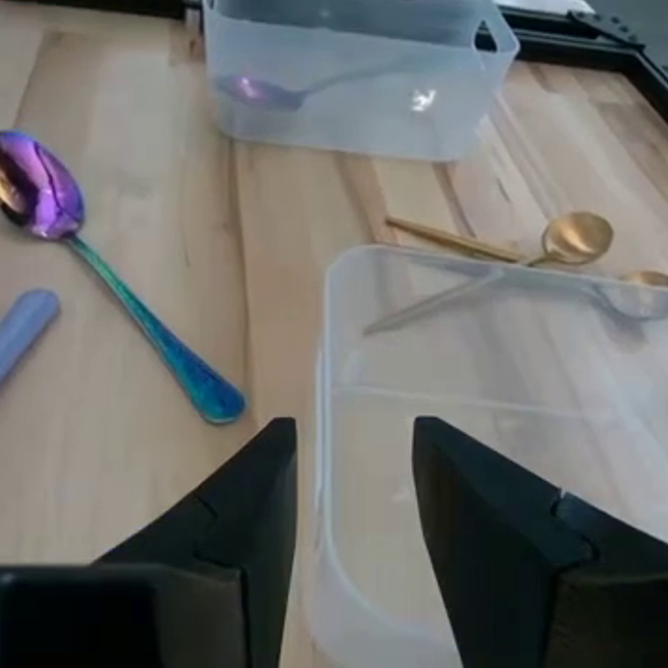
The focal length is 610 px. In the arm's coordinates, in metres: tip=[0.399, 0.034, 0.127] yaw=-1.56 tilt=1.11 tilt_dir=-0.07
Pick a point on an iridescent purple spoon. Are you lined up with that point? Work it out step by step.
Iridescent purple spoon: at (30, 180)
Going straight down, the gripper lands at: (271, 653)
Error right in the image ≈ -0.136 m
Error up in the image ≈ 0.204 m
Image right, in the arm's axes = (cos(yaw), sin(yaw)) = (cos(-1.56), sin(-1.56)) = (0.011, -1.000)
Image up, in the arm's axes = (-sin(yaw), cos(yaw)) = (1.000, 0.011)
Move = error right × image right + error up × image up = -0.136 × (0.011, -1.000) + 0.204 × (1.000, 0.011) = (0.203, 0.138) m
Goal = tip + move = (0.399, 0.034) + (0.203, 0.138) = (0.602, 0.172) m
Length of the move = √(0.203² + 0.138²) = 0.245 m
Lined up (within 0.02 m)? 0.245 ≥ 0.02, so no
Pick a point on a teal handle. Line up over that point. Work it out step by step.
Teal handle: at (217, 399)
Going straight down, the gripper lands at: (271, 653)
Error right in the image ≈ -0.029 m
Error up in the image ≈ 0.099 m
Image right, in the arm's axes = (cos(yaw), sin(yaw)) = (cos(-1.56), sin(-1.56)) = (0.011, -1.000)
Image up, in the arm's axes = (-sin(yaw), cos(yaw)) = (1.000, 0.011)
Move = error right × image right + error up × image up = -0.029 × (0.011, -1.000) + 0.099 × (1.000, 0.011) = (0.099, 0.030) m
Goal = tip + move = (0.399, 0.034) + (0.099, 0.030) = (0.498, 0.064) m
Length of the move = √(0.099² + 0.030²) = 0.103 m
Lined up before the move (within 0.02 m)? 0.103 ≥ 0.02, so no
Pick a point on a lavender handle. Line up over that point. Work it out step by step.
Lavender handle: at (30, 315)
Going straight down, the gripper lands at: (271, 653)
Error right in the image ≈ -0.118 m
Error up in the image ≈ 0.133 m
Image right, in the arm's axes = (cos(yaw), sin(yaw)) = (cos(-1.56), sin(-1.56)) = (0.011, -1.000)
Image up, in the arm's axes = (-sin(yaw), cos(yaw)) = (1.000, 0.011)
Move = error right × image right + error up × image up = -0.118 × (0.011, -1.000) + 0.133 × (1.000, 0.011) = (0.132, 0.119) m
Goal = tip + move = (0.399, 0.034) + (0.132, 0.119) = (0.531, 0.153) m
Length of the move = √(0.132² + 0.119²) = 0.178 m
Lined up before the move (within 0.02 m)? 0.178 ≥ 0.02, so no
